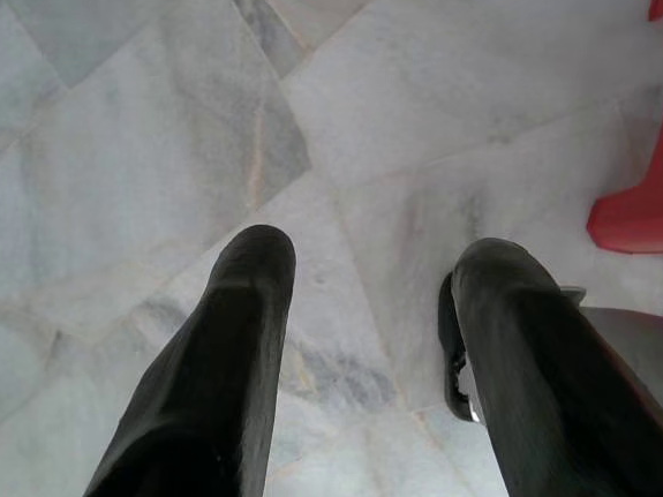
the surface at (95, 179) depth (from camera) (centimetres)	72.5
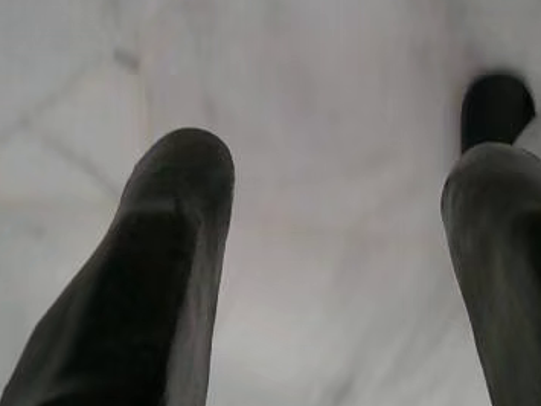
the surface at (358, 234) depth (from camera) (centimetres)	65.4
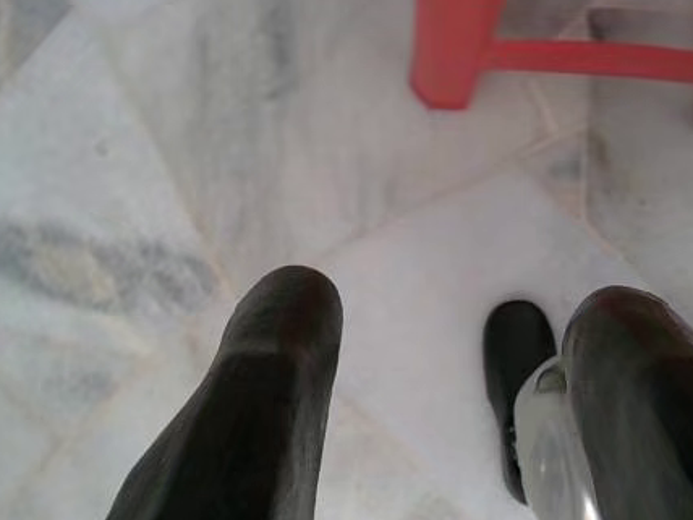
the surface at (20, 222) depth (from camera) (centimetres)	74.7
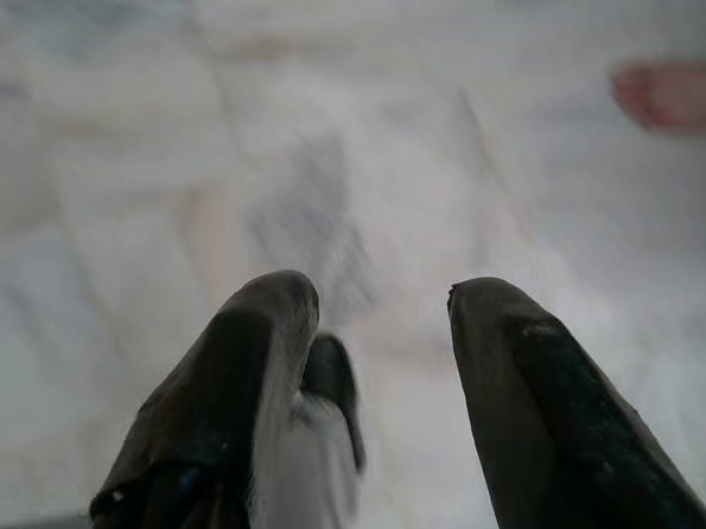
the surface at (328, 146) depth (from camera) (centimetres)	63.6
